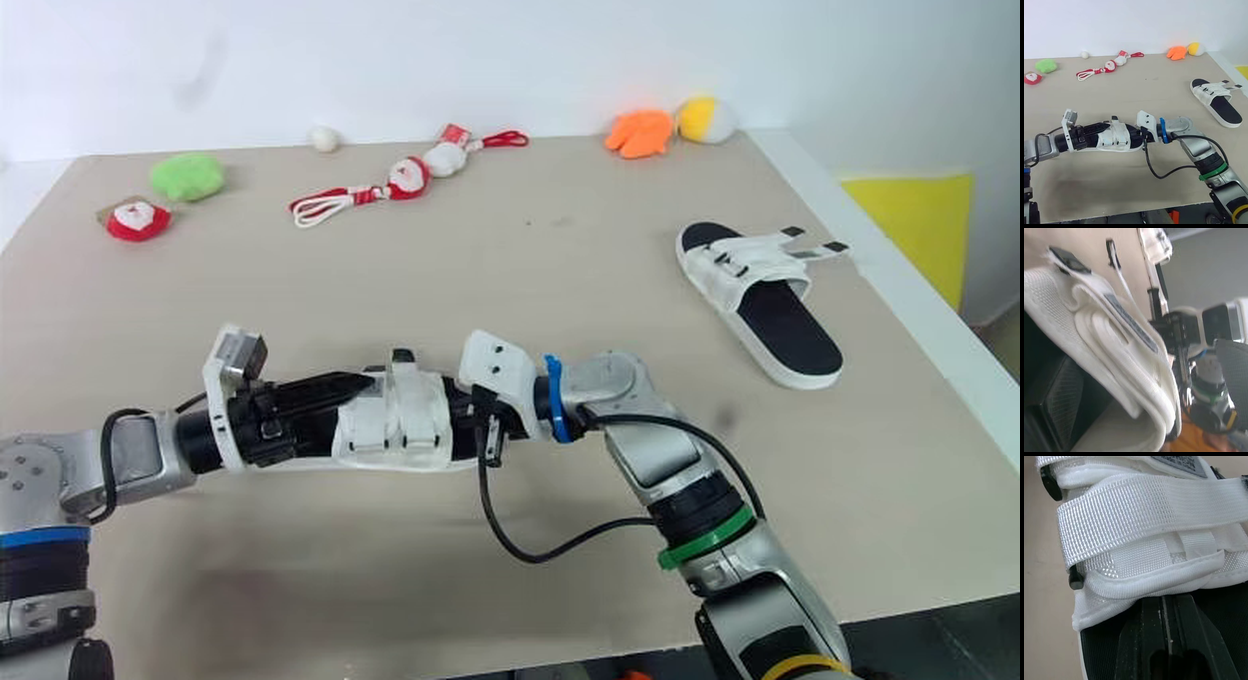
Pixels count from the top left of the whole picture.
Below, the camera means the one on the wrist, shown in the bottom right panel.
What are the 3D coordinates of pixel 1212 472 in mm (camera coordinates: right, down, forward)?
(45, -56, 112)

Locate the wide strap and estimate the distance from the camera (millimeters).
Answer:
(1149,516), 75 millimeters

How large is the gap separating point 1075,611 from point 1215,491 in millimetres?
88

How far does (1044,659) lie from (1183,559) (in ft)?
0.30

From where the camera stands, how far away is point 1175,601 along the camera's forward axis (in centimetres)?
7.3

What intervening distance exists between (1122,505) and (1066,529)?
24mm

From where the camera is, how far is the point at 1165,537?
0.08m

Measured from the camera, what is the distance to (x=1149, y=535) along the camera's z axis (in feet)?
0.24

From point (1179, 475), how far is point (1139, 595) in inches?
2.43

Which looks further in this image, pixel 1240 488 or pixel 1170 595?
pixel 1240 488

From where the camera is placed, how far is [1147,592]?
0.241 feet

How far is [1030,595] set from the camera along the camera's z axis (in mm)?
129

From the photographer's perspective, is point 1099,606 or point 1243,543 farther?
point 1243,543

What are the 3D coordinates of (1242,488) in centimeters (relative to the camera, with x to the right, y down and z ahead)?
(5.6, -4.2, 9.9)

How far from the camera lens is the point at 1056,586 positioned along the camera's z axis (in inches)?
5.22

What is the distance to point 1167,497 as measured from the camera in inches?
3.13

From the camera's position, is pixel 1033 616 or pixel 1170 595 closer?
pixel 1170 595

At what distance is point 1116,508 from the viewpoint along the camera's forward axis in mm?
75
